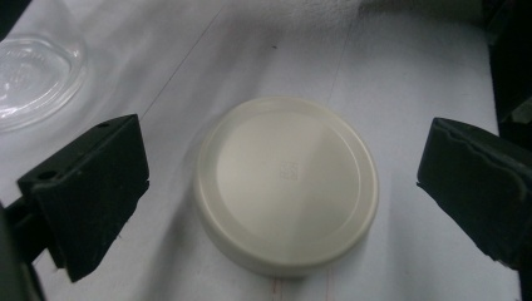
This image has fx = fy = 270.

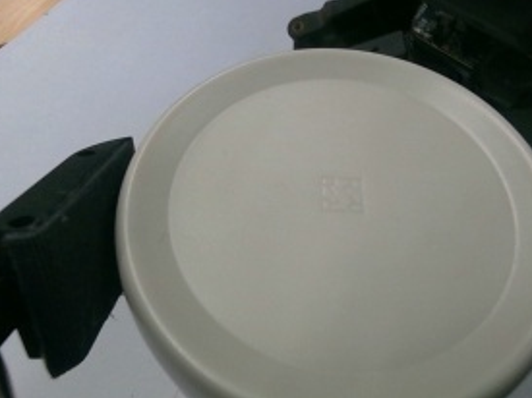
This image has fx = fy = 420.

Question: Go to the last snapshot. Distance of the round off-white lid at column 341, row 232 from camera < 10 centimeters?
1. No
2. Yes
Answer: 2

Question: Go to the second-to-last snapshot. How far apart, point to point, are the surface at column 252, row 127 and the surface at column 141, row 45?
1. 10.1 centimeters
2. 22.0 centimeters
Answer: 1

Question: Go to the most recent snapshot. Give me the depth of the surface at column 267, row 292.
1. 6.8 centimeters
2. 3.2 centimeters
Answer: 1

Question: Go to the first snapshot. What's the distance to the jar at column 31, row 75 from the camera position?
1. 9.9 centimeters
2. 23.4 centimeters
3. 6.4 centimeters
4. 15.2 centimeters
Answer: 4

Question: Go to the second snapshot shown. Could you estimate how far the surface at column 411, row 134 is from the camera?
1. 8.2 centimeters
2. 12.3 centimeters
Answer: 1

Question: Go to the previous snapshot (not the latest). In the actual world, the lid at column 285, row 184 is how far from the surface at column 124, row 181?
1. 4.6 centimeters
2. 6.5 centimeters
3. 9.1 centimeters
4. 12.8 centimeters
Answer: 2

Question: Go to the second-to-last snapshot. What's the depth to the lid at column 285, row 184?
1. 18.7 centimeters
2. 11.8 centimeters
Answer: 2

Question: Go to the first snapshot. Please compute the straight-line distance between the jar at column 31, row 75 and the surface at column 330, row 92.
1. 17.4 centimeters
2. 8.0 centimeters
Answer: 1

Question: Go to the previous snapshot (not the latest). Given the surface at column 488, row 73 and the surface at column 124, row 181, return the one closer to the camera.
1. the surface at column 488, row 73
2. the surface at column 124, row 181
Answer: 2

